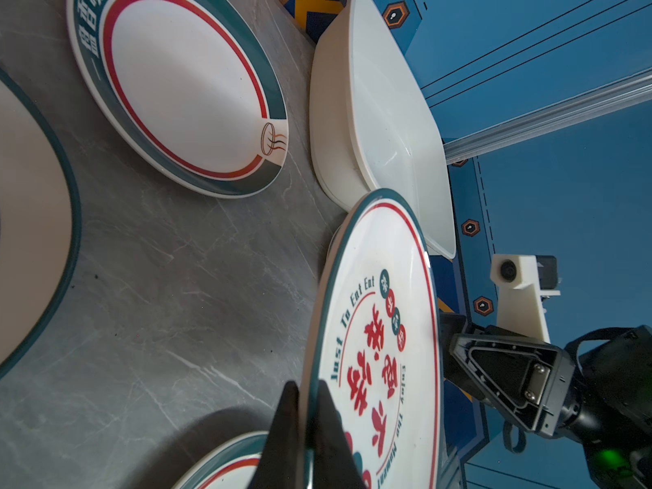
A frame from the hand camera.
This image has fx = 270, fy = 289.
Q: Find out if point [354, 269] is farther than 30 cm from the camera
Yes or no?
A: No
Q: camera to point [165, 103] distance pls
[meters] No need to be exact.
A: It's about 0.23 m away.
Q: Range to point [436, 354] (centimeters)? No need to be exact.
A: Looks like 23 cm.
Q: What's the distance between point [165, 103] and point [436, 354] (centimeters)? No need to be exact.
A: Somewhere around 30 cm.
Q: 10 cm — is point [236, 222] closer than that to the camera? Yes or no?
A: No
